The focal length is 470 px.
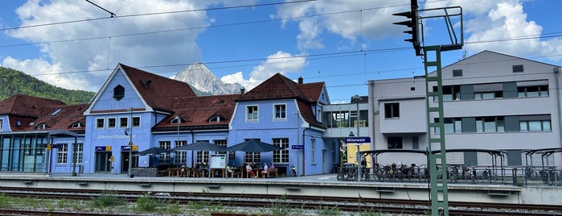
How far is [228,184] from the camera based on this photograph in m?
24.5

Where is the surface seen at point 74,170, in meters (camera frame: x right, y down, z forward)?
(-15.12, 4.56, 34.03)

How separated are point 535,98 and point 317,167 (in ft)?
56.1

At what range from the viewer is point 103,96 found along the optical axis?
142ft

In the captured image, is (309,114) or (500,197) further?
(309,114)

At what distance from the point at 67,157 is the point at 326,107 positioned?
81.8 ft

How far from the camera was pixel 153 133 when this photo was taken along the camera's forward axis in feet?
133

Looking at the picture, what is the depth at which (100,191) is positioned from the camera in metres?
25.6

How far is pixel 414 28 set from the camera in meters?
8.34

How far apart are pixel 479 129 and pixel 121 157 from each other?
2988 cm

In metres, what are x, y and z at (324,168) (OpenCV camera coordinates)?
(3.75, 5.24, 40.16)

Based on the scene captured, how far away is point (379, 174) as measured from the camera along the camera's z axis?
25.3 metres

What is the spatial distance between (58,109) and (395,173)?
1608 inches

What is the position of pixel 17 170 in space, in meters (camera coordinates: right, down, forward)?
(-20.80, 4.92, 36.69)

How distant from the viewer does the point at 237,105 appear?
3800 centimetres

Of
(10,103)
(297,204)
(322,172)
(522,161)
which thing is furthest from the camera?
(10,103)

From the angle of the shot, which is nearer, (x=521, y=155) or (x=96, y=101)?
(x=521, y=155)

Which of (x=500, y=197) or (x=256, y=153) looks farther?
(x=256, y=153)

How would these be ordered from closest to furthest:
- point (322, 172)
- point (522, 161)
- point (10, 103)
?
point (522, 161), point (322, 172), point (10, 103)

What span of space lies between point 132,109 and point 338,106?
17269 millimetres

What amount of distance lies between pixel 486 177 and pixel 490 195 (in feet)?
15.5

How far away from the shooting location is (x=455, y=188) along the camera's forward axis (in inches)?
774

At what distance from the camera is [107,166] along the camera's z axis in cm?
4234
